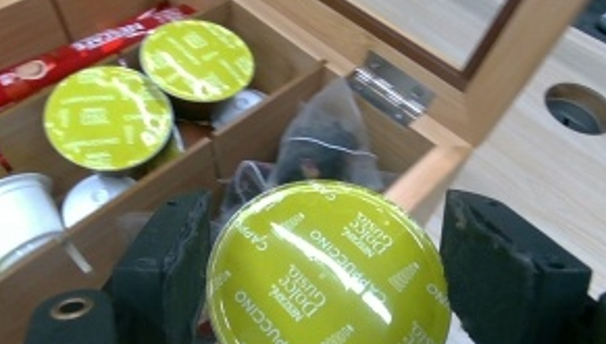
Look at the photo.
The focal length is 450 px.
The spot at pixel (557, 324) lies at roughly 0.067m from the camera.
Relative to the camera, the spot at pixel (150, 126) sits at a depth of 0.201m.
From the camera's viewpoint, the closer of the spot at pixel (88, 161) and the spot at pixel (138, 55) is the spot at pixel (88, 161).
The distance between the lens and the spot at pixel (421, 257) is 0.088m.
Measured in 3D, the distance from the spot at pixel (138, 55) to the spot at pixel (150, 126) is 0.043m.
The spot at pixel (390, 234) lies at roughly 0.090m from the camera.
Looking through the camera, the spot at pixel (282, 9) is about 0.241m away.
